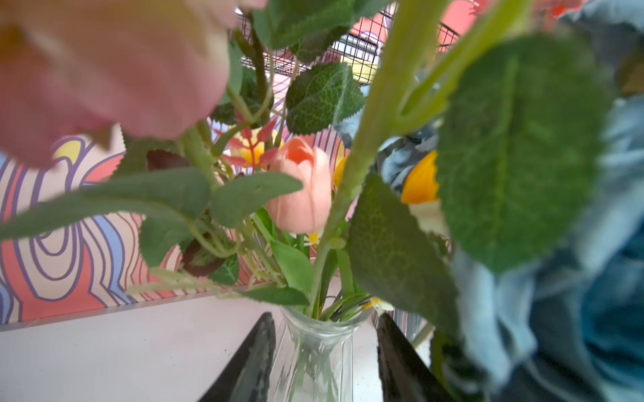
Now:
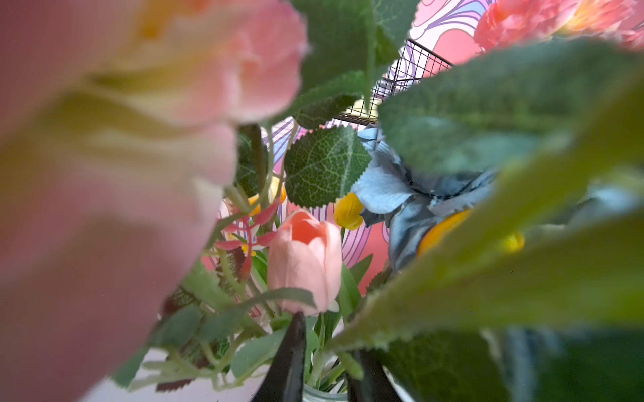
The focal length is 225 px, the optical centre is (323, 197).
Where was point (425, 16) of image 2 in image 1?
out of view
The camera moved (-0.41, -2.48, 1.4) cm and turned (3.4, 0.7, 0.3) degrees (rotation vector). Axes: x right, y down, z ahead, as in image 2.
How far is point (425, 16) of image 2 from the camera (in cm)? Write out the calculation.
Same point in image 1: out of view, so can't triangulate
Estimated depth ≈ 48.0 cm
